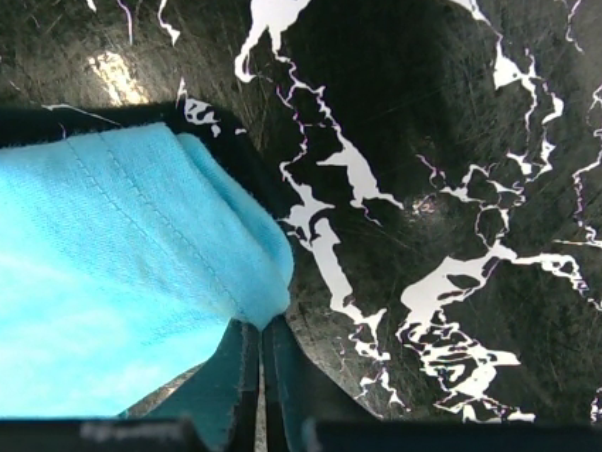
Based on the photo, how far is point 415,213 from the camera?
133 mm

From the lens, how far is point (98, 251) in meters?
0.124

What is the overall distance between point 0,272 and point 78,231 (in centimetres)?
2.7

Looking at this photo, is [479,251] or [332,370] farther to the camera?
[332,370]

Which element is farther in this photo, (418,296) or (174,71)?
(418,296)

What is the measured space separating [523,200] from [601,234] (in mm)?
22

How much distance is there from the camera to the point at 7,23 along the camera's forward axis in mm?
112

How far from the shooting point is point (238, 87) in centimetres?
11.8

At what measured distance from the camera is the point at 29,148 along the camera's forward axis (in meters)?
0.119

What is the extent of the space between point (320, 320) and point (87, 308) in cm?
6.1

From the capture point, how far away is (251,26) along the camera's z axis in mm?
112

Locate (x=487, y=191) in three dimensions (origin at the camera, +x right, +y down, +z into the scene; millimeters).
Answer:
(42, -8, 129)

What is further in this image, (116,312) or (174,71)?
(116,312)

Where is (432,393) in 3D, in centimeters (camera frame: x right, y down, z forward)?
(3.9, 5.0, 16.4)

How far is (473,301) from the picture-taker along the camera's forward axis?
146 millimetres

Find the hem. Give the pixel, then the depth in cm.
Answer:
(163, 218), 12.4 cm

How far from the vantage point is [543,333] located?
15.1 centimetres

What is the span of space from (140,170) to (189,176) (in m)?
0.011
